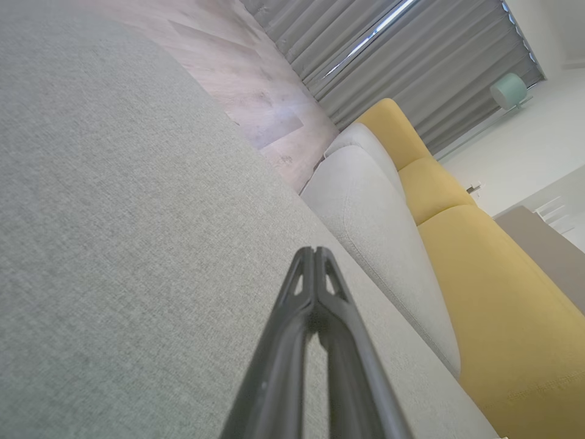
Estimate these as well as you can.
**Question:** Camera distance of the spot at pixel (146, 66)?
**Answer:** 31.9 cm

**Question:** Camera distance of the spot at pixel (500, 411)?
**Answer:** 67.1 cm

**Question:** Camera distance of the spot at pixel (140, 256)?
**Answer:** 17.4 cm

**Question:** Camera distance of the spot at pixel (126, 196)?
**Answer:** 19.3 cm

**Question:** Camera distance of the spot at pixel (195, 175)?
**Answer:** 25.7 cm

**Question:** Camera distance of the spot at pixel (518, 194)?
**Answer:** 174.2 cm

